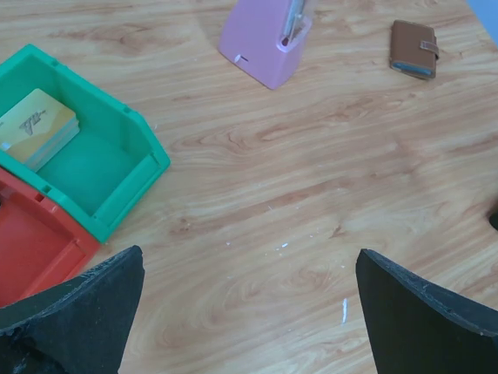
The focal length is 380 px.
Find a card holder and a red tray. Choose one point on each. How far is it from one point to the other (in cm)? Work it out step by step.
Card holder: pixel (413, 48), depth ~ 62.7 cm
Red tray: pixel (24, 261), depth ~ 38.1 cm
Gap across the image ~ 59.8 cm
Depth gap = 62.7 - 38.1 = 24.6 cm
Total distance = sqrt(gap across the image**2 + depth gap**2) = sqrt(59.8**2 + 24.6**2) = 64.7 cm
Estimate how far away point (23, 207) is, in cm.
37.7
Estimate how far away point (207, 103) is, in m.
0.51
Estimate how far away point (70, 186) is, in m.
0.42
